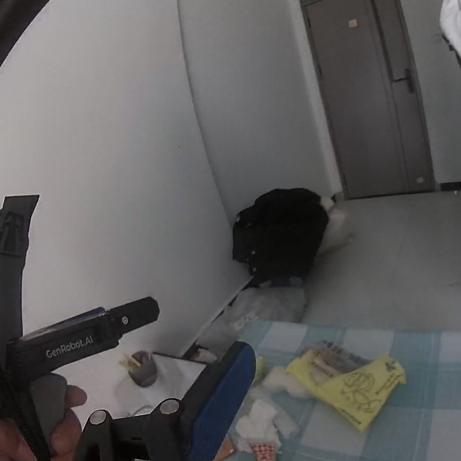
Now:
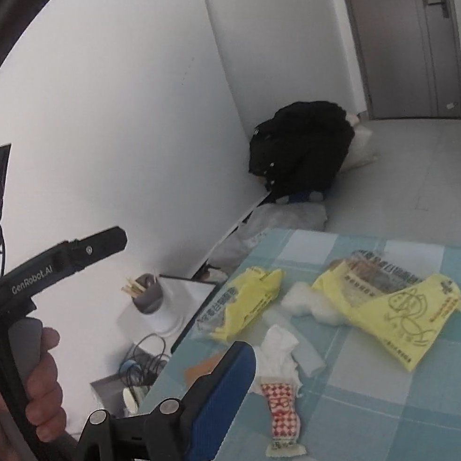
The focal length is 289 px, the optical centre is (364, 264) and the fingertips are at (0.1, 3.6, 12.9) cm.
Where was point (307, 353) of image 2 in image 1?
[284, 420]
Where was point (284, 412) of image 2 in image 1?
out of view
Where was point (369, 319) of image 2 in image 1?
[329, 394]
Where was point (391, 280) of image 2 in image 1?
[346, 363]
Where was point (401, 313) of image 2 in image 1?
[353, 388]
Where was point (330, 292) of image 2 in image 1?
[300, 375]
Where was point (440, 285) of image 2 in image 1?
[385, 365]
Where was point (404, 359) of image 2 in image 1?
[355, 422]
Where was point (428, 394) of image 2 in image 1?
[377, 448]
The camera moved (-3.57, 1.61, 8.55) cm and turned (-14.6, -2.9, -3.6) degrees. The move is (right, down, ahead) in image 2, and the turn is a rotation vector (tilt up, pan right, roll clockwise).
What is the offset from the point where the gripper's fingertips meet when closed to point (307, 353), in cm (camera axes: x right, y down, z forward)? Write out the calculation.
Same point in image 1: (284, 420)
Lens distortion: too large to triangulate
Depth ≈ 26.5 cm
Right of the camera ≈ -5.5 cm
Down from the camera ≈ 8.5 cm
From the fingertips = (right, down, depth) − fingertips = (-5.5, 8.5, 26.5) − (0.1, 3.6, 12.9) = (-5.6, 4.9, 13.6) cm
Would the fingertips close on that exact spot? no
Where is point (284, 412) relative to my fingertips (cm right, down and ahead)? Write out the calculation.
Same point in image 1: out of view, so can't triangulate
Depth ≈ 21.8 cm
Right of the camera ≈ -6.8 cm
Down from the camera ≈ 12.7 cm
From the fingertips = (right, down, depth) − fingertips = (-6.8, 12.7, 21.8) − (0.1, 3.6, 12.9) = (-6.9, 9.1, 8.9) cm
Would the fingertips close on that exact spot? no
